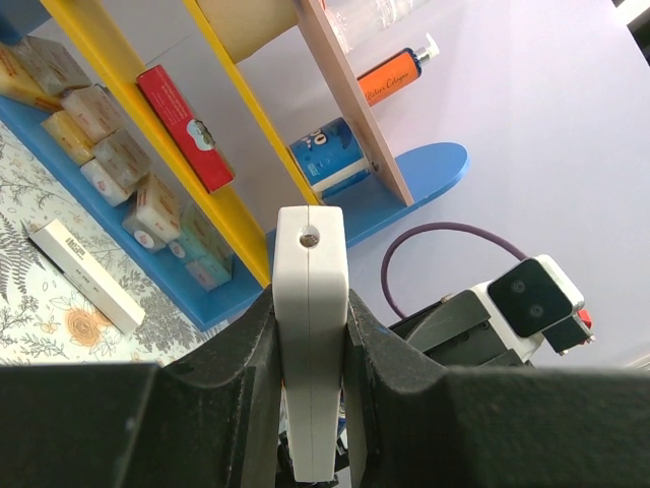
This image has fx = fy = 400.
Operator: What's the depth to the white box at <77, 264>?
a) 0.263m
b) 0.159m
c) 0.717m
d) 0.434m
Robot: d) 0.434m
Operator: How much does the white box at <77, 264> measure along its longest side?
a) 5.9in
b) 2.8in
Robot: a) 5.9in
